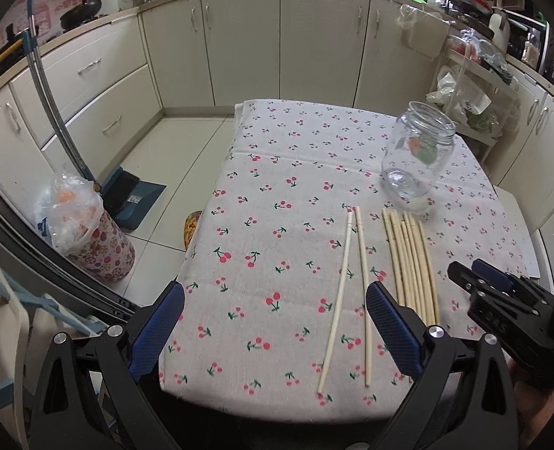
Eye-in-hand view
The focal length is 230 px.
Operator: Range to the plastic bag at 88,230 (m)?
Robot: 0.440 m.
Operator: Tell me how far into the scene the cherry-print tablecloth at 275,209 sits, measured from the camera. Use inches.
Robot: 10.2 in.
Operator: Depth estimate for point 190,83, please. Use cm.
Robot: 100.5 cm.
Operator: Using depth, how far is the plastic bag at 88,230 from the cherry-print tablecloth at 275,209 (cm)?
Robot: 52.5 cm.
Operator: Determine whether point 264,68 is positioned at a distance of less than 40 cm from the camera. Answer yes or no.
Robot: No.
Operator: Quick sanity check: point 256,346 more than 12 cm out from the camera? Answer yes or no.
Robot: Yes.
